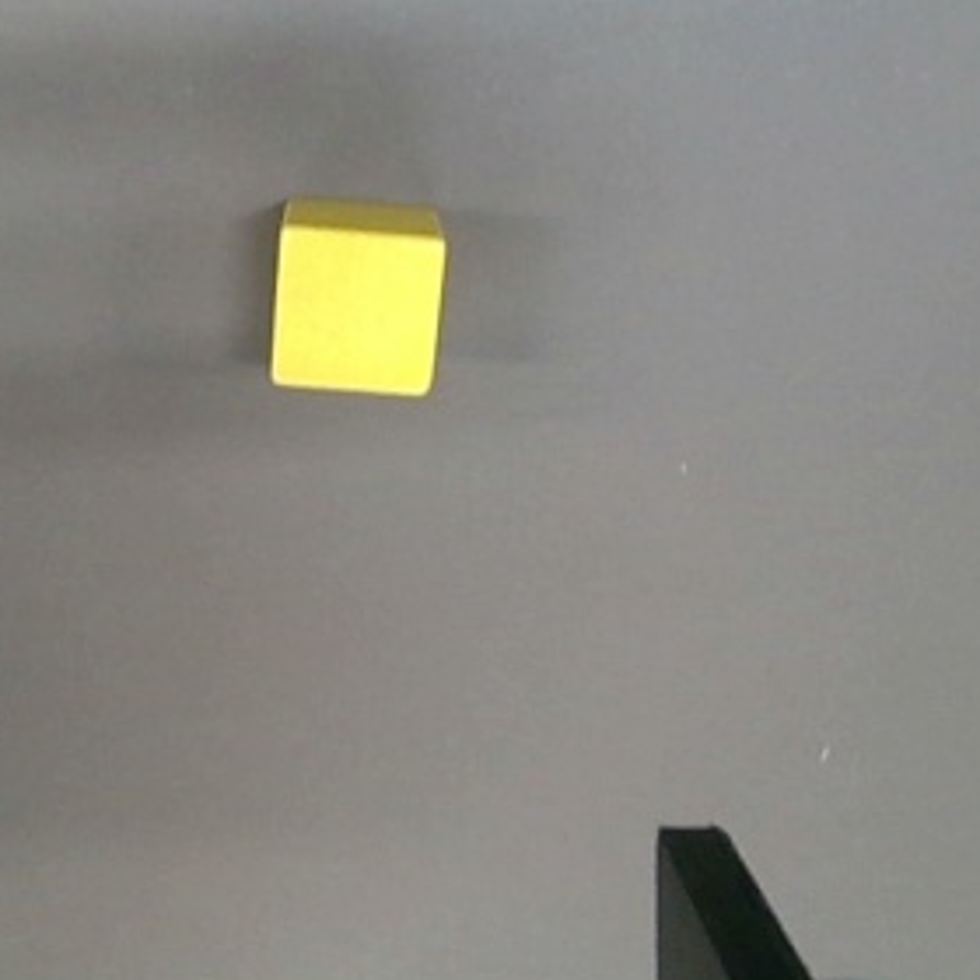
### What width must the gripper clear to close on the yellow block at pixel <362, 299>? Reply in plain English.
Approximately 51 millimetres.

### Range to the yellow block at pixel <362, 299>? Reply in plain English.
It's about 413 millimetres away.

